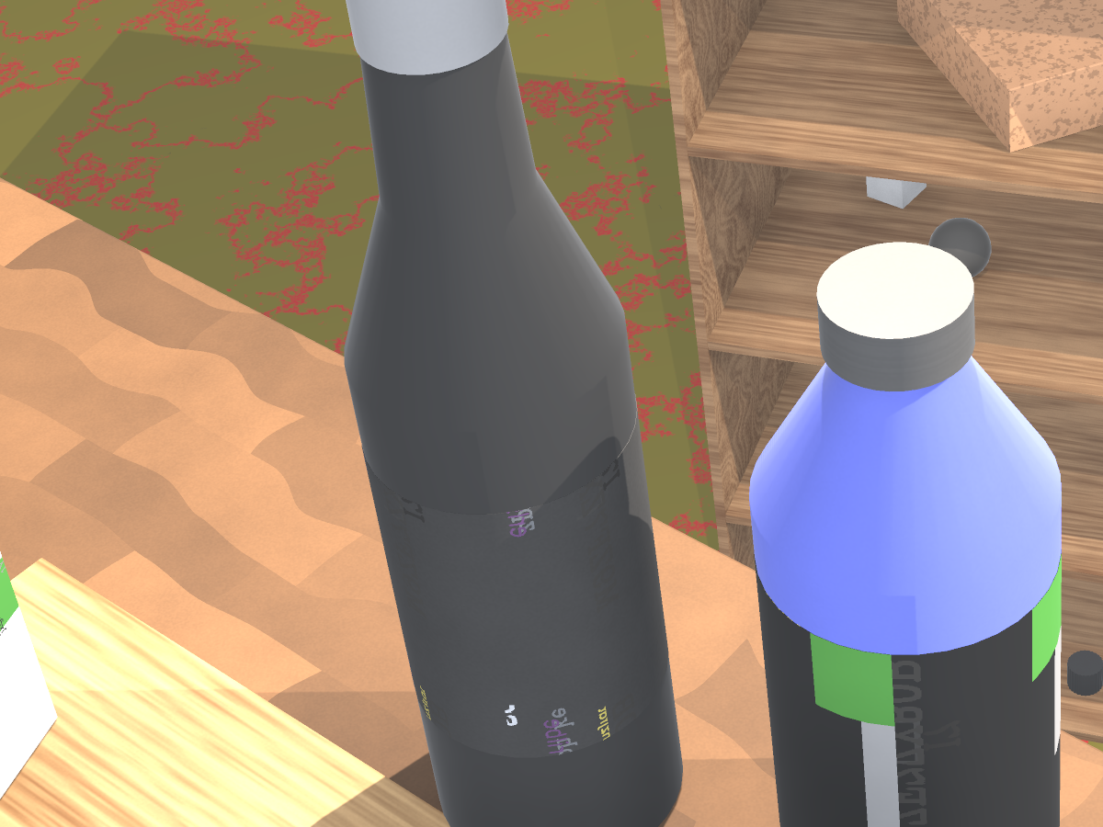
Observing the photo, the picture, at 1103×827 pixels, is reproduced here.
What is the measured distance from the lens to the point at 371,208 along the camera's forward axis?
93.99 inches

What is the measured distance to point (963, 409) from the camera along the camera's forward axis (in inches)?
20.41

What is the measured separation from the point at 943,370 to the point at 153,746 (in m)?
0.259

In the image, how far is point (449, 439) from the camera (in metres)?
0.543

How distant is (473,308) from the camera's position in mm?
531

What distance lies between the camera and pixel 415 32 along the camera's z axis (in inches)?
19.55

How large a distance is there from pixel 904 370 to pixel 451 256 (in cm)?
9.2

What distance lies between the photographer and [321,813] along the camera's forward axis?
652mm

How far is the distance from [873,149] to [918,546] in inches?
42.48

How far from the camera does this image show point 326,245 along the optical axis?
2352 mm

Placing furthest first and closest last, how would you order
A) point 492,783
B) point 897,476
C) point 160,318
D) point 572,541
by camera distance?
1. point 160,318
2. point 492,783
3. point 572,541
4. point 897,476

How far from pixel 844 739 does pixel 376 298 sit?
0.437 feet

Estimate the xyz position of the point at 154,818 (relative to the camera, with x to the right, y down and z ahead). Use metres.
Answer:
(-0.097, 0.099, 0.657)

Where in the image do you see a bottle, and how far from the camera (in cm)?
(909,568), 52.1 cm

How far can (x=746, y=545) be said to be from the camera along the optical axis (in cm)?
185.8

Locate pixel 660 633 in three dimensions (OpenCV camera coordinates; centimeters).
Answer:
(2.5, 5.0, 61.0)

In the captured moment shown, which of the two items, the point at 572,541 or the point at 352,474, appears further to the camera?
the point at 352,474

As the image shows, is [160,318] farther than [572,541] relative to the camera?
Yes
